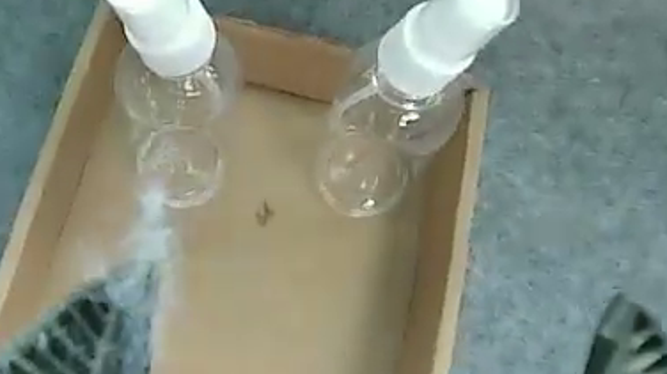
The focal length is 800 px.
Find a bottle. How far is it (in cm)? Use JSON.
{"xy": [398, 107], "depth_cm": 25.2}
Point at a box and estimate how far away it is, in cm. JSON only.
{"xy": [304, 350], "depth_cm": 30.3}
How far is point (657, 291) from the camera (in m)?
0.316
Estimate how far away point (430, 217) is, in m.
0.314
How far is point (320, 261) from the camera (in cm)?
31.6
